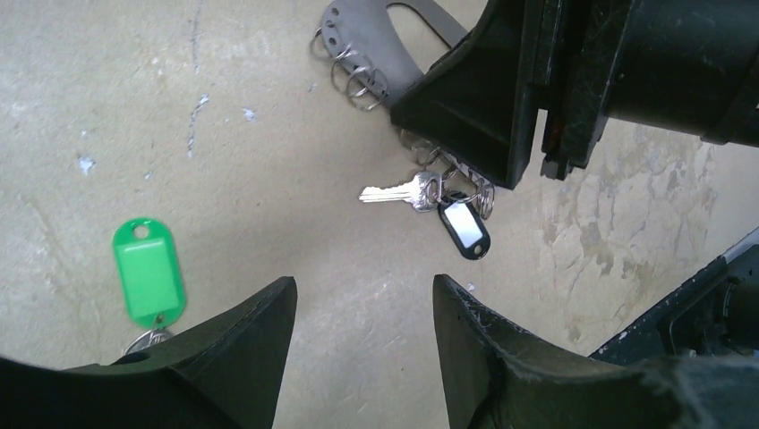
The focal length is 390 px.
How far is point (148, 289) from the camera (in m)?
0.17
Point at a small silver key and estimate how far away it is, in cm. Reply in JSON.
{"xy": [412, 192], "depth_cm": 22.8}
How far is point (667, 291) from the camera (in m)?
0.35
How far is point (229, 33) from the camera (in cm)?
18.4
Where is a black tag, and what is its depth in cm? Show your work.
Pixel: (462, 221)
Endpoints: (450, 234), (480, 217)
Size in pixels = sqrt((480 - 450)^2 + (234 - 217)^2) = 34 px
Actual size: about 2.2 cm
Depth = focal length * actual size / size in pixels = 390 * 2.2 / 34 = 25.2 cm
